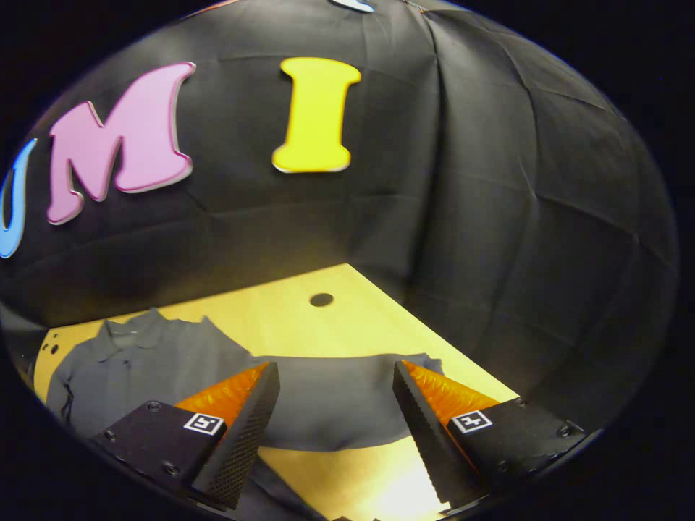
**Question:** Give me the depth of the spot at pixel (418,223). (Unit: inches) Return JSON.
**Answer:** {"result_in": 25.0}

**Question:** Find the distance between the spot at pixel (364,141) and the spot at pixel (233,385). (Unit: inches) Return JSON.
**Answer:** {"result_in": 21.0}

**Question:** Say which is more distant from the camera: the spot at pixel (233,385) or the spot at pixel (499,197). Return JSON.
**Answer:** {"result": "spot at pixel (499,197)"}

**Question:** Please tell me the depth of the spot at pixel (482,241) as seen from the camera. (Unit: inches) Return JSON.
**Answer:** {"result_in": 20.6}

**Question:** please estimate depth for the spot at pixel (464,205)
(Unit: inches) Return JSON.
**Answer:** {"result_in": 20.9}

